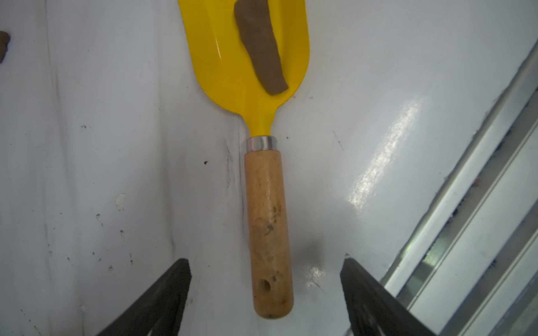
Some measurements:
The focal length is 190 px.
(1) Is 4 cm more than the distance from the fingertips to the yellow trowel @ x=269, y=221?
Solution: Yes.
